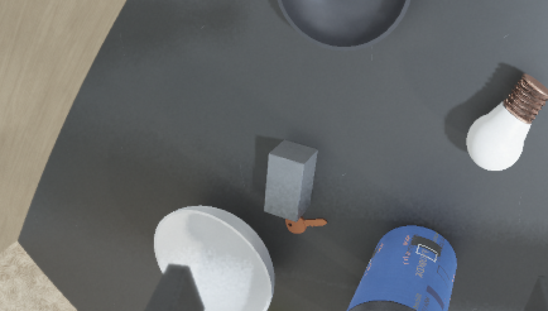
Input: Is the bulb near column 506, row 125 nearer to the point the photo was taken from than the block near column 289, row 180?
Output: yes
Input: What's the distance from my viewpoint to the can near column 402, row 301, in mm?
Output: Depth: 311 millimetres.
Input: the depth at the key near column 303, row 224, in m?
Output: Depth: 0.446 metres.
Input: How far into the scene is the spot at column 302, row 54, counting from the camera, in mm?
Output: Close to 384 millimetres.
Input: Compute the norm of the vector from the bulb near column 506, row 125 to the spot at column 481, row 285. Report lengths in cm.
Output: Straight line: 16.9 centimetres.
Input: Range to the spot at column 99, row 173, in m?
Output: I'd say 0.554 metres.
